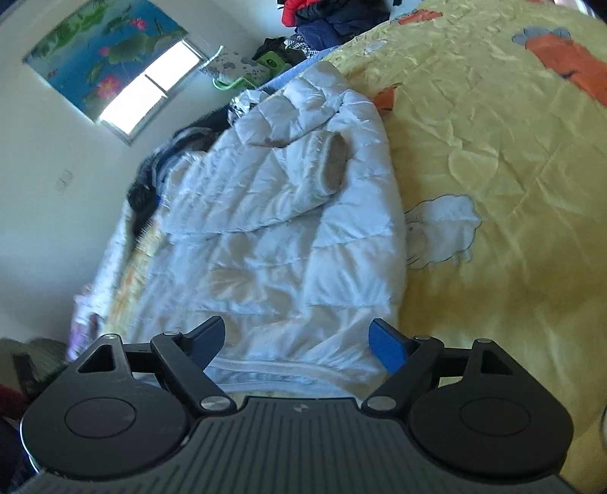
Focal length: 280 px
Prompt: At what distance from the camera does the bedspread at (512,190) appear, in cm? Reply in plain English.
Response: The estimated depth of the bedspread at (512,190) from the camera is 15.3 cm.

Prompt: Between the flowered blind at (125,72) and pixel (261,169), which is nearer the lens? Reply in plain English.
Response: Of pixel (261,169) and the flowered blind at (125,72), the lower depth value goes to pixel (261,169).

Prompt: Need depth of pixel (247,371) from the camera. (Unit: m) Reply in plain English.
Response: In this image, the depth of pixel (247,371) is roughly 0.195 m.

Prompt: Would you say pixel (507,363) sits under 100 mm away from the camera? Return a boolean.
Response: true

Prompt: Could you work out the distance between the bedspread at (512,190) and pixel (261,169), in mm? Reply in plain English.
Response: The Euclidean distance from the bedspread at (512,190) to pixel (261,169) measures 286 mm.

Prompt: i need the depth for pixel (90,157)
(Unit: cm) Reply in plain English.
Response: In camera coordinates, pixel (90,157) has a depth of 169.7 cm.

